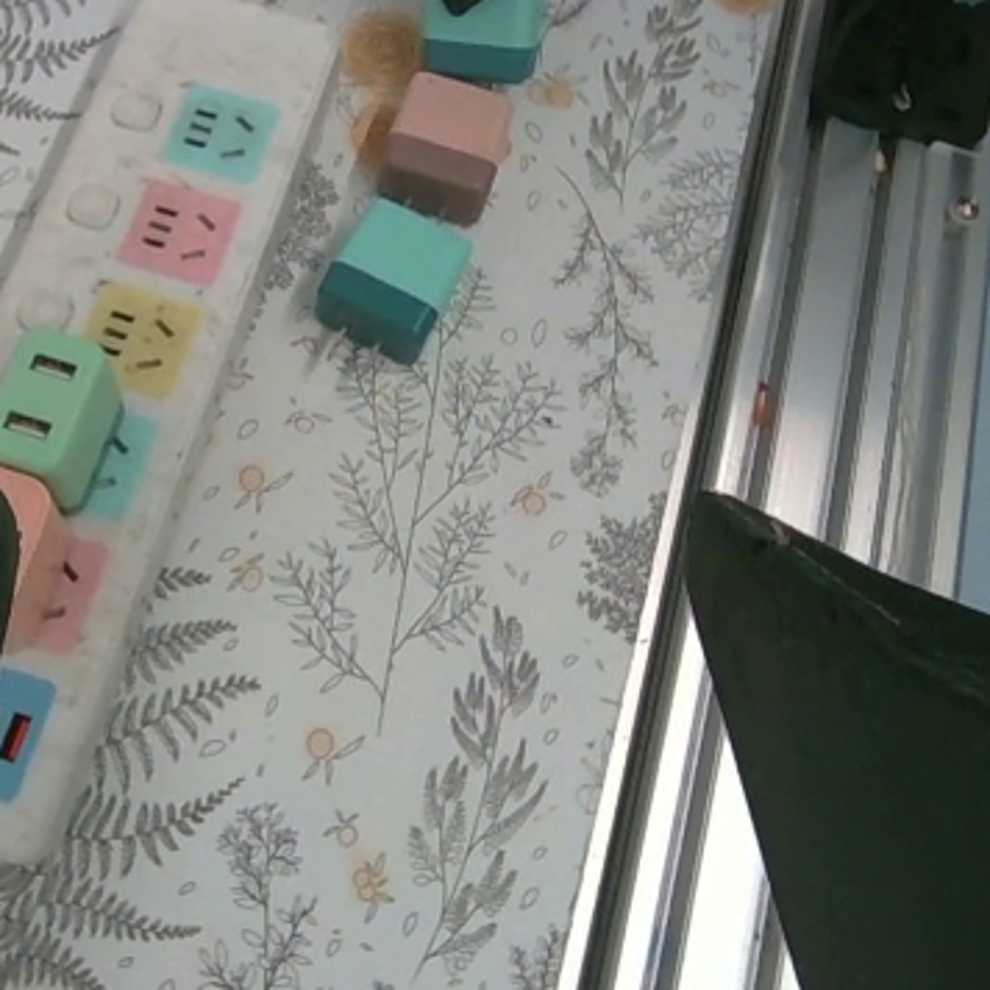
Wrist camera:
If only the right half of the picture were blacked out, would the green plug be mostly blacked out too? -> no
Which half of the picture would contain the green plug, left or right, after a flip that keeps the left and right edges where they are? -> left
